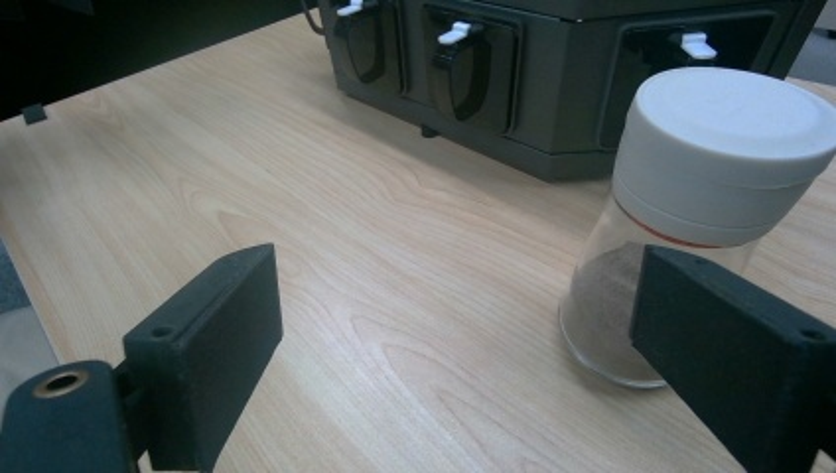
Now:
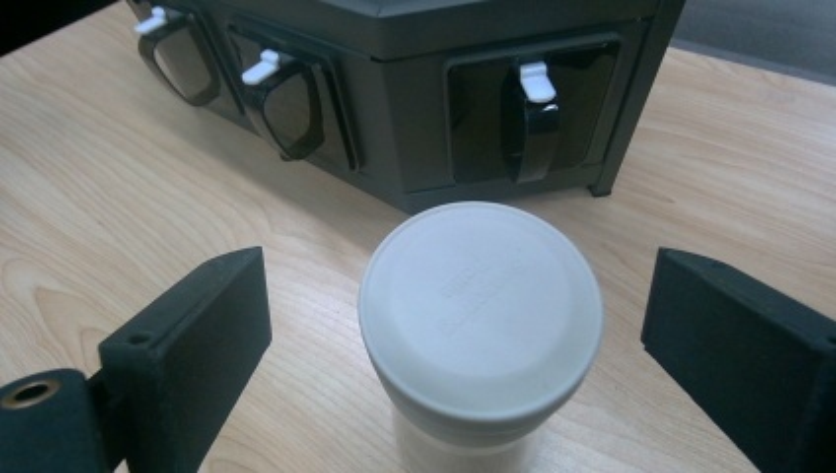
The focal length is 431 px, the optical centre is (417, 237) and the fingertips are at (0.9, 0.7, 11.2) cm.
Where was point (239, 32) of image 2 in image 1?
[433, 9]
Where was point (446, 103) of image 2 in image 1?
[610, 63]
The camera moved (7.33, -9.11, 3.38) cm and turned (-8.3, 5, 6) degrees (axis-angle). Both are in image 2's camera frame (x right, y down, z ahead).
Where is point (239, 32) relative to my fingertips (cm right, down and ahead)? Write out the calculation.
Same point in image 1: (433, 9)
Lens distortion: small
With the camera's turn undone = (433, 9) rotated by (8.3, -5, -6) degrees = (365, -77)
Parallax in x = 365 - 239 = 126 px
Pixels from centre = 365 - 417 = -52 px
Depth = (focal length · move right - pixels from centre · move ahead) / parallax = (431 · 7.33 - (-52) · 3.38) / 126 = (3159.23 - (-175.76)) / 126 = 3334.99 / 126 = 26.5 cm
Right of the camera = (x - centre x) · depth / focal length = (239 - 417) · 26.5 / 431 = -10.9 cm
Down from the camera = (y - centre y) · depth / focal length = (32 - 237) · 26.5 / 431 = -12.6 cm
From the fingertips = (right, down, depth) - fingertips = (-10.9, -12.6, 26.5) - (0.9, 0.7, 11.2) = (-11.8, -13.3, 15.3) cm
Is that point where the fingertips would close? no
